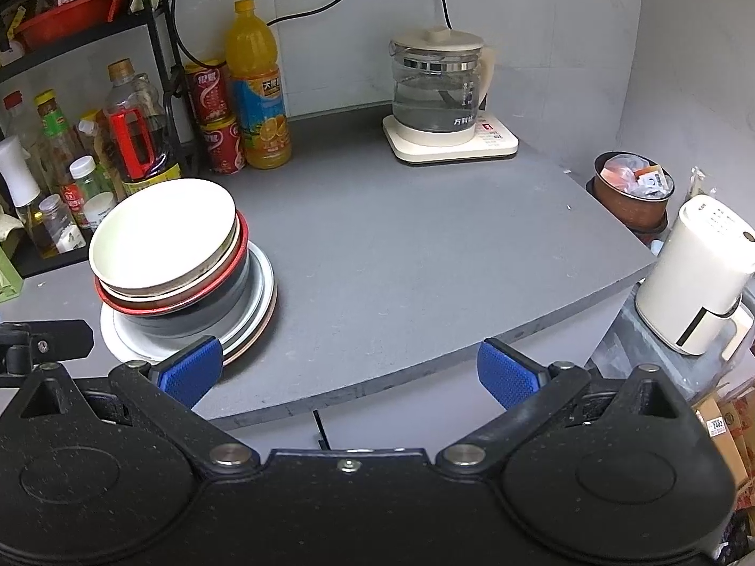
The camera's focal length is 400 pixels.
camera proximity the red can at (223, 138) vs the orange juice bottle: the orange juice bottle
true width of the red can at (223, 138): 2.3 inches
